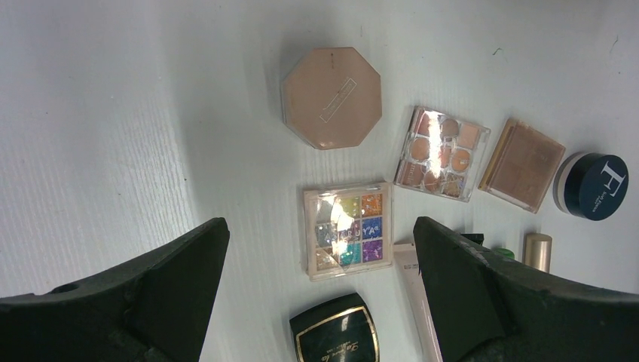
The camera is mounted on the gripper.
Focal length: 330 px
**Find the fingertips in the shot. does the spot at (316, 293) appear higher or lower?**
lower

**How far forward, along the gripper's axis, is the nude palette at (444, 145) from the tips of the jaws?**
11.0 cm

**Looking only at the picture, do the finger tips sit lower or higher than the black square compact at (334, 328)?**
higher

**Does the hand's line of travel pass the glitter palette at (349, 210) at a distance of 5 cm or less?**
nope

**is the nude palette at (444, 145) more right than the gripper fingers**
yep

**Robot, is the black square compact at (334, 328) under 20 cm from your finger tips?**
yep

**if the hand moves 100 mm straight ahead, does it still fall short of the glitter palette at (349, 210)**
nope

